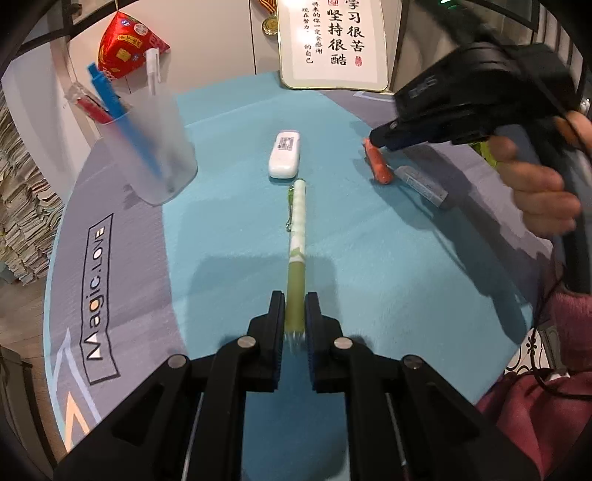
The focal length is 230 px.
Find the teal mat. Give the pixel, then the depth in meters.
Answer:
(229, 229), 0.163 meters

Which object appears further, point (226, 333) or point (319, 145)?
point (319, 145)

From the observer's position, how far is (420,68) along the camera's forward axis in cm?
60.1

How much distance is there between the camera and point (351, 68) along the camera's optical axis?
11.68 inches

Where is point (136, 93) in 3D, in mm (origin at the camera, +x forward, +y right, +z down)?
(133, -146, -135)

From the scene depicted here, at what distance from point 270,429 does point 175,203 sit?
0.19m

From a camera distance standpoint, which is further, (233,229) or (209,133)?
(209,133)

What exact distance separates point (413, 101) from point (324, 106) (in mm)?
211

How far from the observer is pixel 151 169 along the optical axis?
0.495 ft

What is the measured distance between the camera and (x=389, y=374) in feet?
0.21

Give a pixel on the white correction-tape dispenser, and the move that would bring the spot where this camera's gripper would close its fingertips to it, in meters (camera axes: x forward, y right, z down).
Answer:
[284,154], offset (0.052, -0.011, -0.108)

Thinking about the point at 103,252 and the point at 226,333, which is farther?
the point at 103,252

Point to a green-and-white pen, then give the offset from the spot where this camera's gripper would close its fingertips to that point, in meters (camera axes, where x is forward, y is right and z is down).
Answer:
(298, 237), offset (0.016, 0.001, -0.037)

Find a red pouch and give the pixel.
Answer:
[128,44]

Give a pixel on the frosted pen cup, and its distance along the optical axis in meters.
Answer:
[148,148], 0.136 meters

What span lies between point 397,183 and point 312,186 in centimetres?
7.9

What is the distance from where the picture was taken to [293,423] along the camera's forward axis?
3.63 inches

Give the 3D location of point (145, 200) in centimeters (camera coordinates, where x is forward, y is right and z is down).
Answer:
(17.5, -14.1, -3.8)

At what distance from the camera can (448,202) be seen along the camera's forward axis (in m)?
0.18

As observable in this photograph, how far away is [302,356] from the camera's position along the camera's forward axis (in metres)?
0.12

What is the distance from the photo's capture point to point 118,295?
130 mm

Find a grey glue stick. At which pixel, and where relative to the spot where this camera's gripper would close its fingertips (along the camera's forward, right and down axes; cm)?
(422,185), offset (4.5, 11.1, -8.5)

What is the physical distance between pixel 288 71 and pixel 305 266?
1.088 feet
